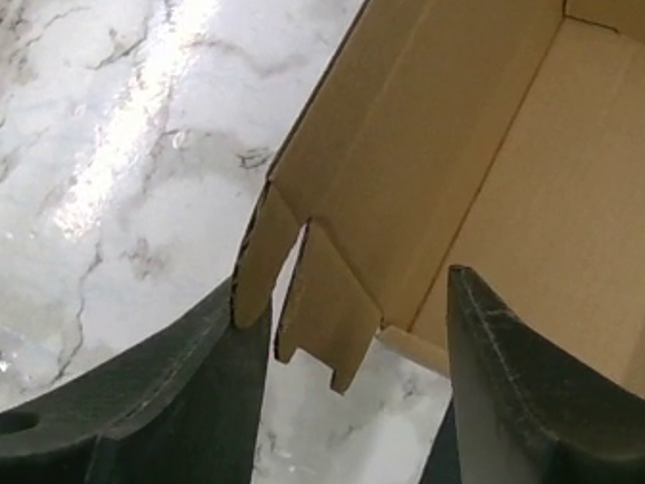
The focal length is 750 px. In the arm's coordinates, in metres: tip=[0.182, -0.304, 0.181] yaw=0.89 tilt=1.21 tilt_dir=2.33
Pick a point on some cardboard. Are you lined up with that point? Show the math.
Cardboard: pixel (586, 129)
Spot straight below the gripper: (341, 291)
Offset right in the image ≈ 0.088 m
Offset up in the image ≈ 0.063 m
Image right, in the arm's axes = (cos(yaw), sin(yaw)) = (cos(0.89), sin(0.89)) = (0.629, 0.777)
Image up, in the arm's axes = (-sin(yaw), cos(yaw)) = (-0.777, 0.629)
Move = offset right * image right + offset up * image up = 0.088 * (0.629, 0.777) + 0.063 * (-0.777, 0.629) = (0.006, 0.108) m
New position = tip + move = (0.182, -0.304) + (0.006, 0.108) = (0.188, -0.196) m
Length of the move = sqrt(0.006^2 + 0.108^2) = 0.108 m
Lined up (within 0.02 m)? 0.108 >= 0.02, so no
